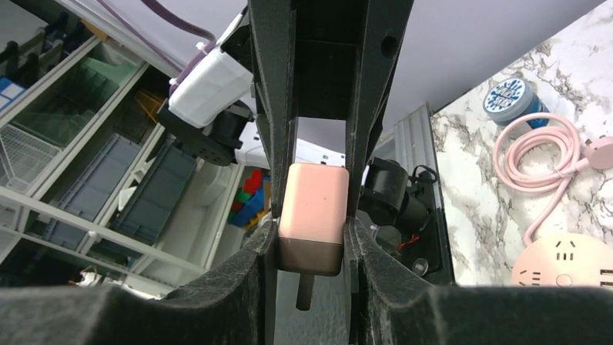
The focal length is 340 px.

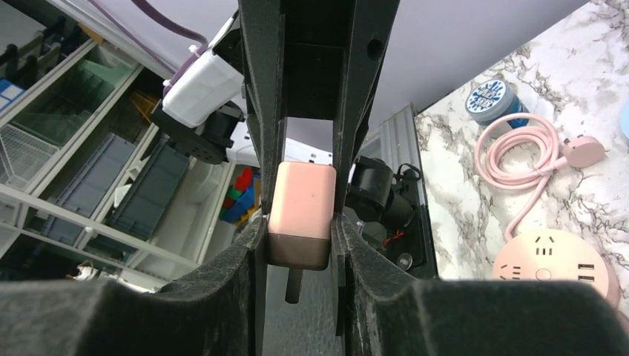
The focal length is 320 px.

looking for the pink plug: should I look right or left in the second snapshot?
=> right
